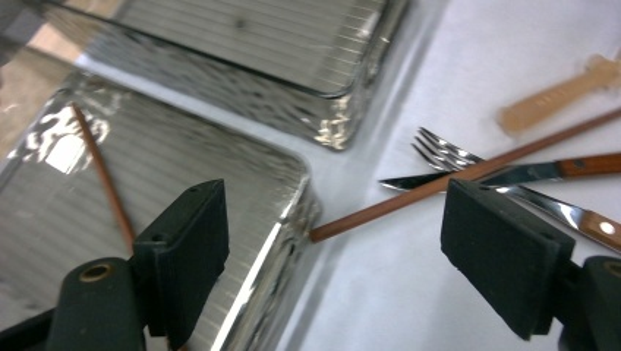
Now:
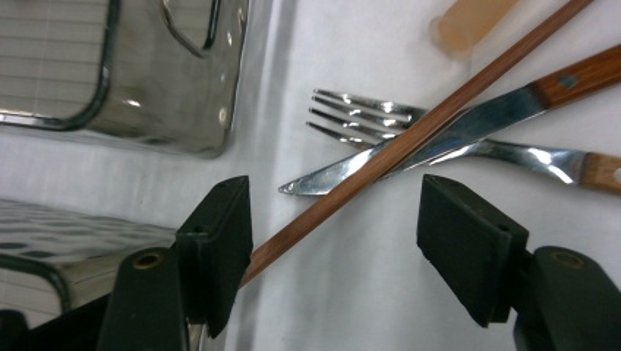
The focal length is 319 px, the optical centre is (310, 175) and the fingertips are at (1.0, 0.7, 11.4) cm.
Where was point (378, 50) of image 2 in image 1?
[461, 117]
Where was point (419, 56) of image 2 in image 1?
[486, 128]
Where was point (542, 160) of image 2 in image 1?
[556, 207]
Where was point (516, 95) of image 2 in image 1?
[544, 165]
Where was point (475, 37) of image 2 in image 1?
[525, 125]
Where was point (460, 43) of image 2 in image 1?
[515, 126]
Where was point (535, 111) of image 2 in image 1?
[555, 176]
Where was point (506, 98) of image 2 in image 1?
[537, 165]
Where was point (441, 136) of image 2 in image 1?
[490, 178]
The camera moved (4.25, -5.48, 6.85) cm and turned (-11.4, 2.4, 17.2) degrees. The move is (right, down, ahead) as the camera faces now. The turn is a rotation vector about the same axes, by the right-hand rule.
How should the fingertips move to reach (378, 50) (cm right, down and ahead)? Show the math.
In image 1: (461, 117)
Lens distortion: small
Corrected for the turn = (461, 117) rotated by (11.4, -2.4, -17.2) degrees = (421, 7)
Parallax in x = 421 - 378 = 43 px
Pixels from centre = 421 - 310 = 111 px
Depth = (focal length × move right - pixels from centre × move ahead) / parallax = (319 × 4.25 - 111 × 6.85) / 43 = (1355.75 - 760.35) / 43 = 595.4 / 43 = 13.8 cm
Right of the camera = (x - centre x) × depth / focal length = (378 - 310) × 13.8 / 319 = 2.9 cm
Down from the camera = (y - centre y) × depth / focal length = (50 - 175) × 13.8 / 319 = -5.4 cm
From the fingertips = (right, down, depth) - fingertips = (2.9, -5.4, 13.8) - (1.0, 0.7, 11.4) = (1.9, -6.1, 2.4) cm
Would the fingertips close on that exact spot? no
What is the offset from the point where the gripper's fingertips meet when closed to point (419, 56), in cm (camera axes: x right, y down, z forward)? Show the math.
In image 1: (486, 128)
Lens distortion: small
Corrected for the turn = (486, 128) rotated by (11.4, -2.4, -17.2) degrees = (448, 11)
Parallax in y = 11 - 56 = -45 px
Pixels from centre = 11 - 175 = -164 px
Depth = (focal length × move down - pixels from centre × move ahead) / parallax = (319 × (-5.48) - (-164) × 6.85) / (-45) = (-1748.12 - (-1123.4)) / (-45) = -624.72 / (-45) = 13.9 cm
Right of the camera = (x - centre x) × depth / focal length = (419 - 310) × 13.9 / 319 = 4.7 cm
Down from the camera = (y - centre y) × depth / focal length = (56 - 175) × 13.9 / 319 = -5.2 cm
From the fingertips = (right, down, depth) - fingertips = (4.7, -5.2, 13.9) - (1.0, 0.7, 11.4) = (3.7, -5.9, 2.5) cm
Would the fingertips close on that exact spot? no
